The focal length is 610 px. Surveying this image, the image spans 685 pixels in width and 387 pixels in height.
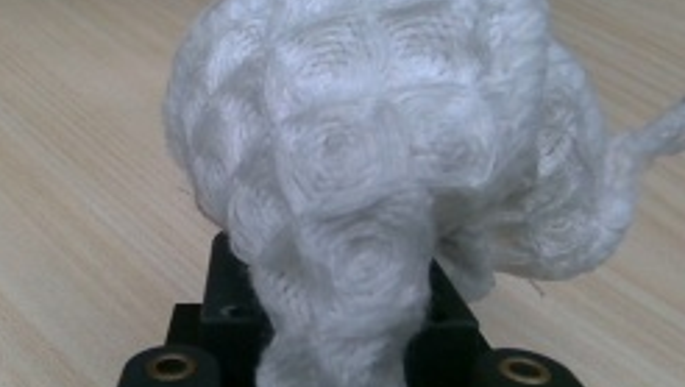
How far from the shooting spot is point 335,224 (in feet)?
0.229

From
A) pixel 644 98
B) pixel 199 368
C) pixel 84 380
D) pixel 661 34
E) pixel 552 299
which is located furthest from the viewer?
pixel 661 34

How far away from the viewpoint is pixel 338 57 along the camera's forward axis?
0.073 metres

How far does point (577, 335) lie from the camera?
0.169 meters

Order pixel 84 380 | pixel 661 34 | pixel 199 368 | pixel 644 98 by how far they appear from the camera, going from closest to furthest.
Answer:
pixel 199 368
pixel 84 380
pixel 644 98
pixel 661 34

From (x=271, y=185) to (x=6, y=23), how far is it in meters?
0.168

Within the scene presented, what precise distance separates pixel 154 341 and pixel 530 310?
100 mm

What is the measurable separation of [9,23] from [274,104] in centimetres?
16.5

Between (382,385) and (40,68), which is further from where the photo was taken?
(40,68)

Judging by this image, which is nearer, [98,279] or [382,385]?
[382,385]

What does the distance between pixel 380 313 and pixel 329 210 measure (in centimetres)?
1.3

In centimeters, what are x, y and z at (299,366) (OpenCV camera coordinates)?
(-0.5, 2.1, 7.2)

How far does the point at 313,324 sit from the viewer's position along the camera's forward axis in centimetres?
7.1

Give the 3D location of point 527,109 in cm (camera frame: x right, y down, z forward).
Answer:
(2.0, -0.9, 7.2)

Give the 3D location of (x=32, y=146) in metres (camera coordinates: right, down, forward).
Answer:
(-0.091, -0.014, 0.168)

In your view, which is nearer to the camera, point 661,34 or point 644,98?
point 644,98

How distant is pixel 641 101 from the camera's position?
0.224 meters

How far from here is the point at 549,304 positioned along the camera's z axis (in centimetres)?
17.2

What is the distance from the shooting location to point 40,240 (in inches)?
6.01

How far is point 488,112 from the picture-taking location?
71 mm

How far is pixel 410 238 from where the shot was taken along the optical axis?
0.234 ft
